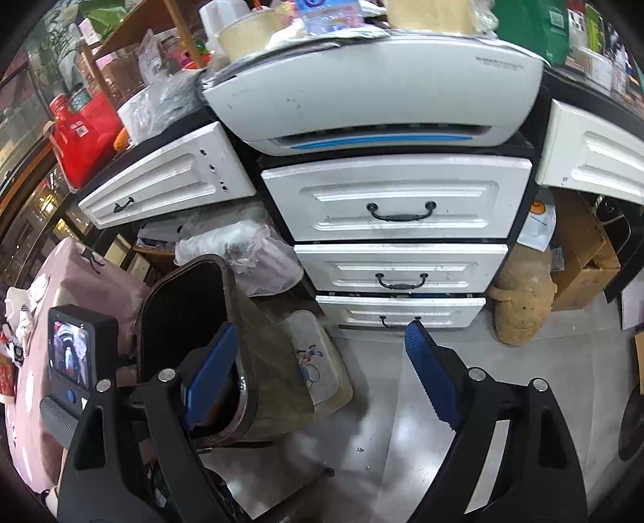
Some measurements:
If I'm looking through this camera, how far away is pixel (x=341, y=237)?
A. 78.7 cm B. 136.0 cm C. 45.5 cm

C

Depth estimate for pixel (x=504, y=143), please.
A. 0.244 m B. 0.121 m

A

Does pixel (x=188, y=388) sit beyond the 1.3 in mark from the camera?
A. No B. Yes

B

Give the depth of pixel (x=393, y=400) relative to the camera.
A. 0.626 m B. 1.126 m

A

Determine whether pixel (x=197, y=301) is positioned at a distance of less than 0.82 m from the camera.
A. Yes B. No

A

